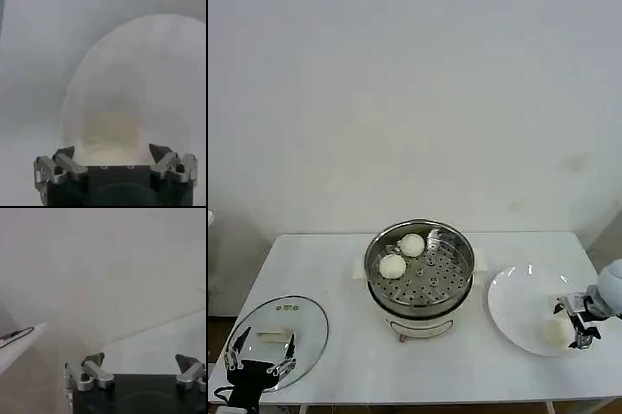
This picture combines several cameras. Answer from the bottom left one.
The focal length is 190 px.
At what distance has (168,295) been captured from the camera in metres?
0.697

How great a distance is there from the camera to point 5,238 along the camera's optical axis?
29.54 inches

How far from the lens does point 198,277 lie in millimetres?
649

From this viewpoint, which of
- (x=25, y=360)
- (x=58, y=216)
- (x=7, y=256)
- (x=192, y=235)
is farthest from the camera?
(x=25, y=360)

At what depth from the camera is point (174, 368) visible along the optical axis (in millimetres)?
481

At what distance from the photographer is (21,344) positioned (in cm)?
57.6

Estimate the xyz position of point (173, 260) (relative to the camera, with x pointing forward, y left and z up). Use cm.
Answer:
(64.8, -26.0, 18.5)

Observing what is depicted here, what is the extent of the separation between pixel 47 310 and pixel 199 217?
0.684 metres

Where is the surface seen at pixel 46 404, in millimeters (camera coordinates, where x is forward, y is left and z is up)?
(1044, 299, -504)

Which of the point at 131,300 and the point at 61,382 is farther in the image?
the point at 61,382

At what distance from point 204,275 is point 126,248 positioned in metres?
0.306

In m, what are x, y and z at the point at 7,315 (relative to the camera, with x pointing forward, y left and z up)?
(0.874, 0.410, -0.018)

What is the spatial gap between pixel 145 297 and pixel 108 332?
0.740 ft

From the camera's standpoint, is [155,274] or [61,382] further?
[61,382]

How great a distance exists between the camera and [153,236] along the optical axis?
0.634 meters

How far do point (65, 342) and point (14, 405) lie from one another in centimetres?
52.1

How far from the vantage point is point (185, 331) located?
606 mm

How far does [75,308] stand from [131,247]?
336mm

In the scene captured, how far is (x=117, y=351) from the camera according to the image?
716 mm

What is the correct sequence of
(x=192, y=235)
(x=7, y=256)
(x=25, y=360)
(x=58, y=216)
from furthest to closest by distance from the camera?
(x=25, y=360) → (x=7, y=256) → (x=58, y=216) → (x=192, y=235)

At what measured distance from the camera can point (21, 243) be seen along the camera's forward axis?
0.745 m

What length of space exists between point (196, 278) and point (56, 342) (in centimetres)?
66.1

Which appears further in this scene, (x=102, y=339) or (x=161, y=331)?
(x=102, y=339)
